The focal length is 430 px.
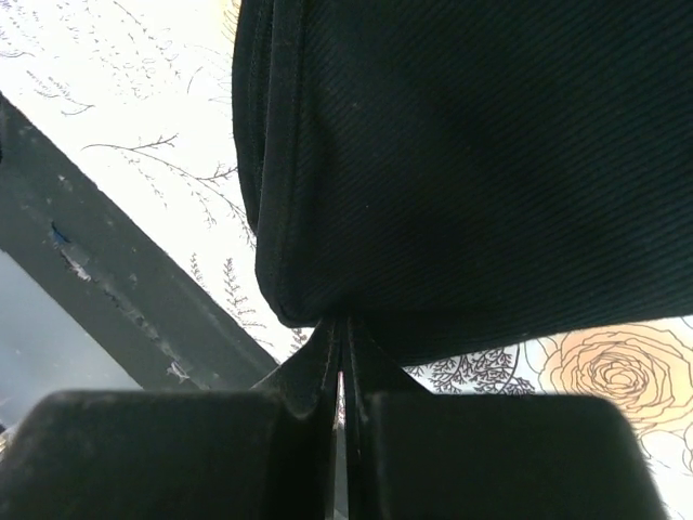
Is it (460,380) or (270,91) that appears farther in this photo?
(460,380)

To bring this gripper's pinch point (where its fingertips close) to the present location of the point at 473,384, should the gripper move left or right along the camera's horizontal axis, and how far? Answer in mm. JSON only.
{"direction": "right", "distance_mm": 44}

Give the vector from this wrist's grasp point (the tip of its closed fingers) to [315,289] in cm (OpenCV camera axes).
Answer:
(-0.9, -1.1, -1.3)

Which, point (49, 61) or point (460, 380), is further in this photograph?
point (49, 61)

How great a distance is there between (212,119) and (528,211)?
0.340 ft

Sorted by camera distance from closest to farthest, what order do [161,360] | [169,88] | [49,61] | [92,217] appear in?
[169,88], [49,61], [92,217], [161,360]

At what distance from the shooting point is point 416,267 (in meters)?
0.116

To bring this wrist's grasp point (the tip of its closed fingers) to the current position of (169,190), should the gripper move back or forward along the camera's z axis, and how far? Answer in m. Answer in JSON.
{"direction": "forward", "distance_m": 0.019}

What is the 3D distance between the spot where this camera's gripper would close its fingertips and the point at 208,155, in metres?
0.075

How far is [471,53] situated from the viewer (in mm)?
90

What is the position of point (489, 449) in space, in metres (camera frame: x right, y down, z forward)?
(0.011, 0.014, 0.032)

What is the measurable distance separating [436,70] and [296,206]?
0.053 metres

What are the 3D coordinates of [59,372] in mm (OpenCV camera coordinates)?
(-225, 84, 329)

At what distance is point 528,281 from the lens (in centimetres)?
10.1

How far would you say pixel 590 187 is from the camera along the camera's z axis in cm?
8.7

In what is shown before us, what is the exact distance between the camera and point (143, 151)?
164mm

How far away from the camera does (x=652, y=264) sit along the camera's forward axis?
8.6cm

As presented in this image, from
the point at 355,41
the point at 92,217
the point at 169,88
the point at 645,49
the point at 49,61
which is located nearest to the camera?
the point at 645,49

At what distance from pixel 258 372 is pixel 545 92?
16.4cm

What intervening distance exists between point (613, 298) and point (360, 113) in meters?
0.074

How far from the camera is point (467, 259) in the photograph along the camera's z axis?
10.8cm

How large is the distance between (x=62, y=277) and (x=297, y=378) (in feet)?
0.747

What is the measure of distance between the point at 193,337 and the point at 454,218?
156mm

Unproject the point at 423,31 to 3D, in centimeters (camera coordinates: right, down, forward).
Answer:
(1.7, -5.2, 9.4)

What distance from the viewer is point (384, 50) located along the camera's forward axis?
0.330 feet

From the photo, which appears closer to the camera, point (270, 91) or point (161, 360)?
point (270, 91)

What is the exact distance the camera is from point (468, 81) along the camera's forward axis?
0.305 feet
